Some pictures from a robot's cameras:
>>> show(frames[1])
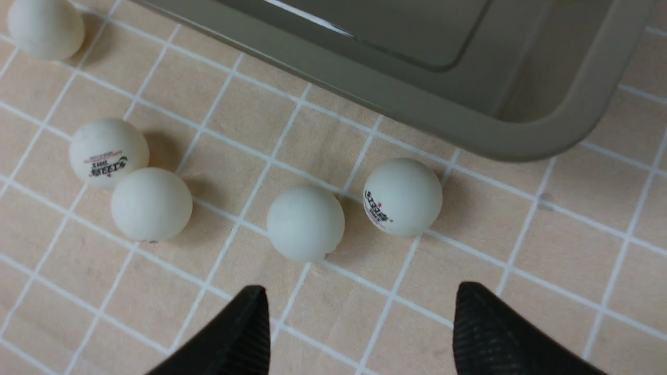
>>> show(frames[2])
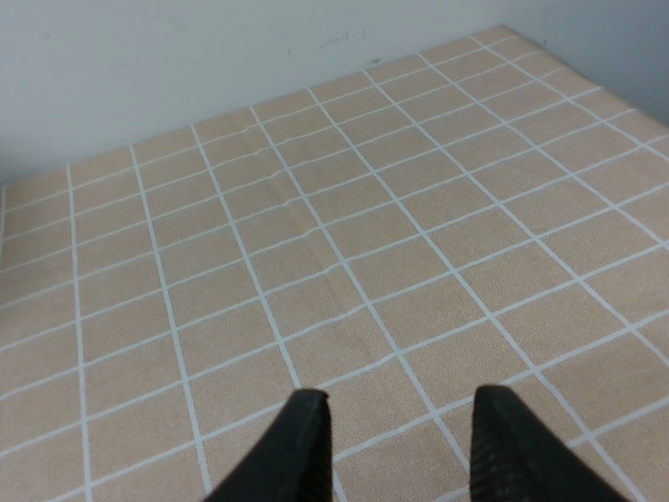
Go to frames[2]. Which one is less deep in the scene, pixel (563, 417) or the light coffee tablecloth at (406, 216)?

pixel (563, 417)

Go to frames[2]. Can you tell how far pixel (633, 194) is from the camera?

38.5 cm, roughly.

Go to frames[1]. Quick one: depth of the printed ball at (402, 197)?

Approximately 22.2 cm.

